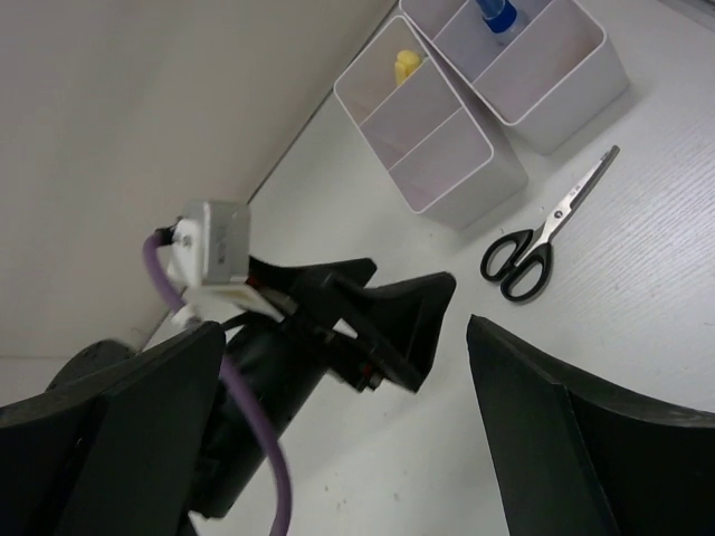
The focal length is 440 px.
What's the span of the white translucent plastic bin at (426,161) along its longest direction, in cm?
The longest side of the white translucent plastic bin at (426,161) is approximately 19.5cm.
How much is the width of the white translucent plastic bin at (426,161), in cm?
Side to side, the width of the white translucent plastic bin at (426,161) is about 10.3cm.
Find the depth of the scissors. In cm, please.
The distance between the lens and the scissors is 39.8cm.
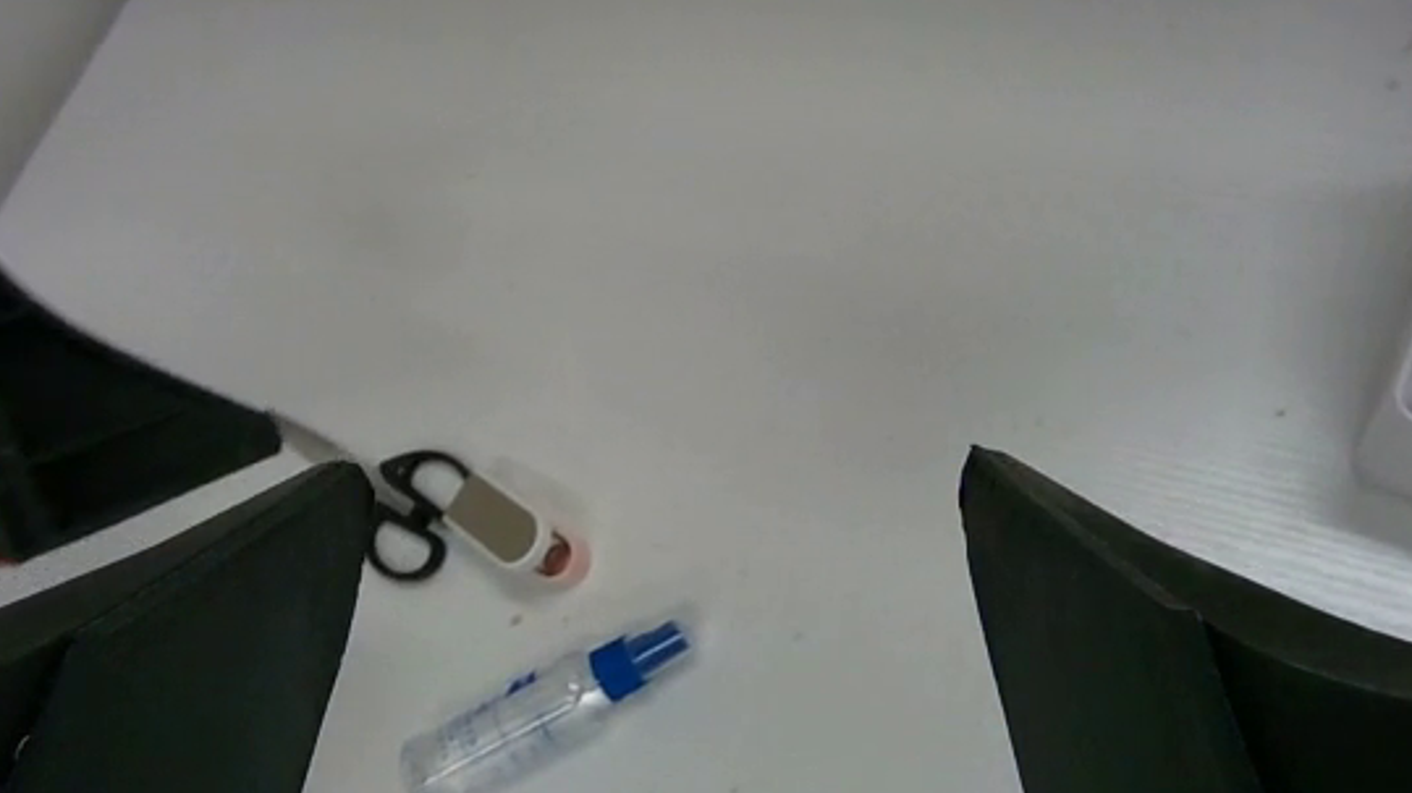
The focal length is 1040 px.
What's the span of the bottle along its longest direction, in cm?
The longest side of the bottle is approximately 13.1cm.
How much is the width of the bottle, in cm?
Side to side, the width of the bottle is about 3.5cm.
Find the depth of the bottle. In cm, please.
The distance between the lens and the bottle is 40.8cm.
